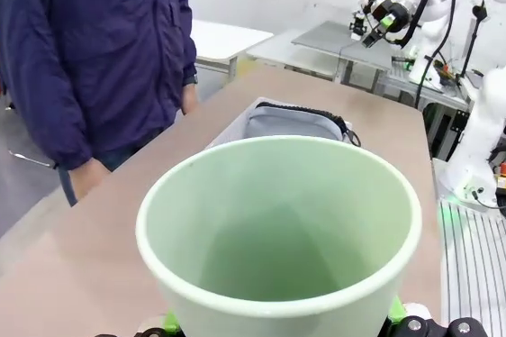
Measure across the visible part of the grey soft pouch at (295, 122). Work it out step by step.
True span ≈ 19.3 cm
Edges: (249, 119), (347, 127)
Span in pixels = sqrt((347 - 249)^2 + (127 - 119)^2) = 98 px
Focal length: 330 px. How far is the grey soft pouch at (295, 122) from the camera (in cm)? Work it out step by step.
Distance = focal length * true span / span in pixels = 330 * 19.3 / 98 = 65.0 cm
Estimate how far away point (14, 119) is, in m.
2.14
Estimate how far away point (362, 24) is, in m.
2.23
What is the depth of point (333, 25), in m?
2.45
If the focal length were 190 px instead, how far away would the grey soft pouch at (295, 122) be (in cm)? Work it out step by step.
Distance = focal length * true span / span in pixels = 190 * 19.3 / 98 = 37.4 cm
